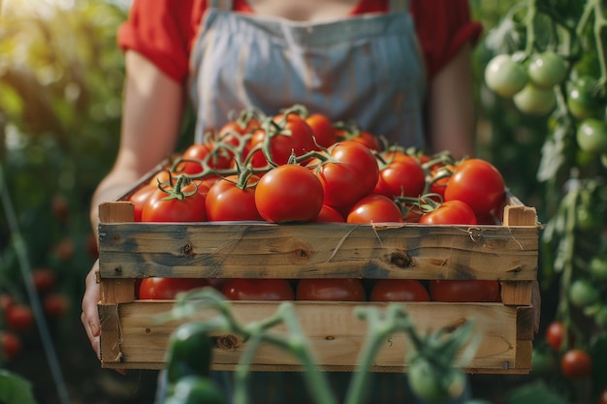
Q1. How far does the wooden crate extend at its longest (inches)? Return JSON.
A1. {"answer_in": 16.5}

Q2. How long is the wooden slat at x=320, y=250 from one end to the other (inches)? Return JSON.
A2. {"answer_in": 16.4}

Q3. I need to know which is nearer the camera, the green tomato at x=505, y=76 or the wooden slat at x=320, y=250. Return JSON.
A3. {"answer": "wooden slat"}

